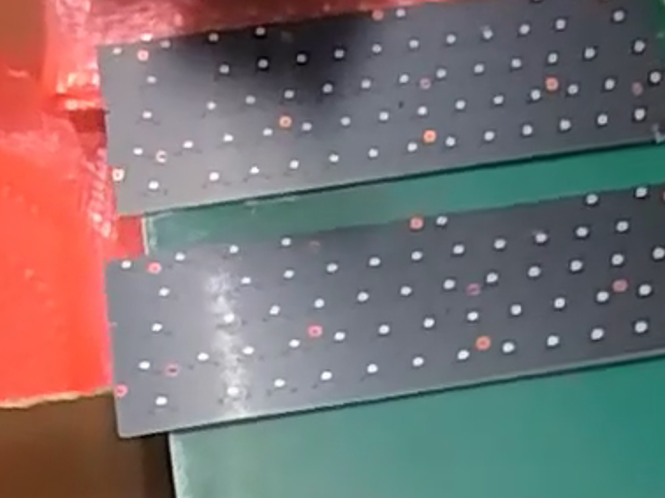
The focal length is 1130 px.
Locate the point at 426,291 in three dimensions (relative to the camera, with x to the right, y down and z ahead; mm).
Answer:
(40, 18, 490)

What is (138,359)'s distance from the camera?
1.522 feet

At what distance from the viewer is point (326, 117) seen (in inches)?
21.73

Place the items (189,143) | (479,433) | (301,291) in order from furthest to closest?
(189,143)
(301,291)
(479,433)

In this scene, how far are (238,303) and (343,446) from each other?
0.08m

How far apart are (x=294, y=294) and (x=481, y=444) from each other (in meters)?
0.10

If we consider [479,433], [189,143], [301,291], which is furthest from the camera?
[189,143]

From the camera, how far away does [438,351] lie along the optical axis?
1.537ft

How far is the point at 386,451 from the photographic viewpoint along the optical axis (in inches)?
17.24

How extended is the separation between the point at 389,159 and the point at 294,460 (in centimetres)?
17.2

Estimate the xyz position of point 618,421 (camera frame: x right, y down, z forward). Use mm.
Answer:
(112, 67, 446)

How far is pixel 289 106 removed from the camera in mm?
550

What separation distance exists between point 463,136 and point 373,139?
4.3cm

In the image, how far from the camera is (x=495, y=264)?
0.50 m

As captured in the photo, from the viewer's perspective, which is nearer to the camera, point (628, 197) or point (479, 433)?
point (479, 433)

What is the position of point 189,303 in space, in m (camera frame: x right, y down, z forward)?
(-0.061, 0.023, 0.480)

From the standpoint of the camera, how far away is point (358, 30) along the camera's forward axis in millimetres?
573

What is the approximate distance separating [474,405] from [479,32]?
210 millimetres

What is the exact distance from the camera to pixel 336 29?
57.3cm

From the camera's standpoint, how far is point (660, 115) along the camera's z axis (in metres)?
0.57

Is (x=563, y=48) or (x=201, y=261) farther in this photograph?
(x=563, y=48)

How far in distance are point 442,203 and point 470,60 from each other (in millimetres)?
84

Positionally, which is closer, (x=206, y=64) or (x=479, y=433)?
(x=479, y=433)
